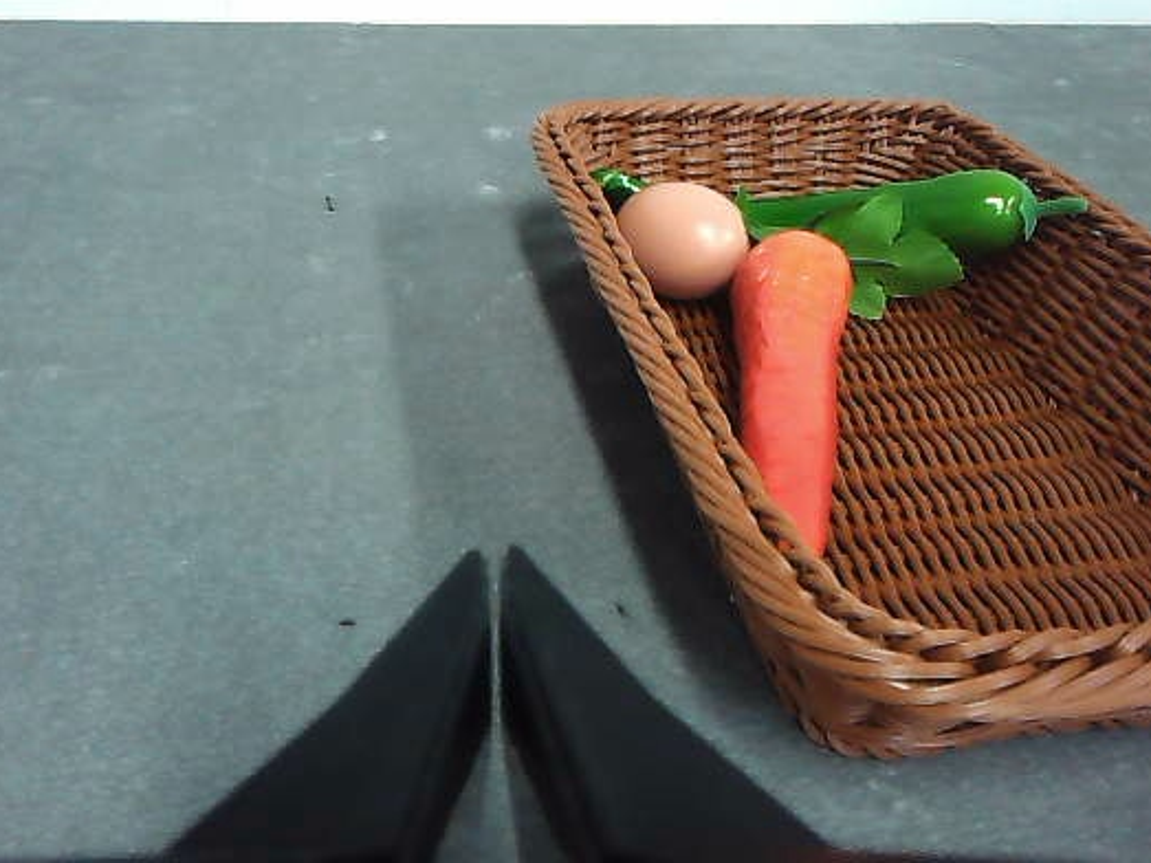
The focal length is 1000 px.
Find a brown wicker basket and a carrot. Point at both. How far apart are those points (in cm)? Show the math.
Brown wicker basket: pixel (995, 593), depth ≈ 26.6 cm
Carrot: pixel (791, 289), depth ≈ 32.2 cm
Offset in the image plane ≈ 9.1 cm
Depth offset = 32.2 - 26.6 = 5.6 cm
Straight-line distance = sqrt(offset in the image plane^2 + depth offset^2) = sqrt(9.1^2 + 5.6^2) = 10.7 cm
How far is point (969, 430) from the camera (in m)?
0.328
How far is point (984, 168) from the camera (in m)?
0.405
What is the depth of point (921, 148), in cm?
43.7
